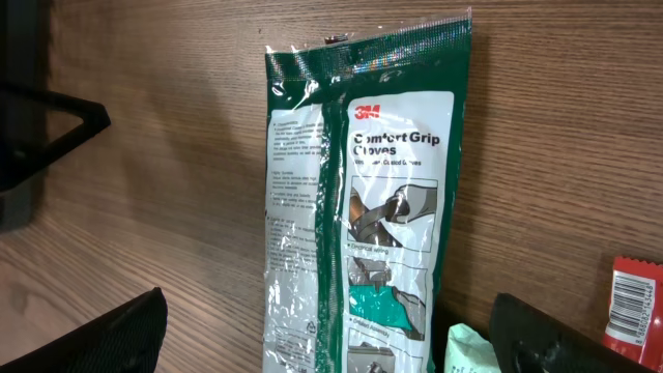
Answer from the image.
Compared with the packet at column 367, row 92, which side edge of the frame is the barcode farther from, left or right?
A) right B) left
B
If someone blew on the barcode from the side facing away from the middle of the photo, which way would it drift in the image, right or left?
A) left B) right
A
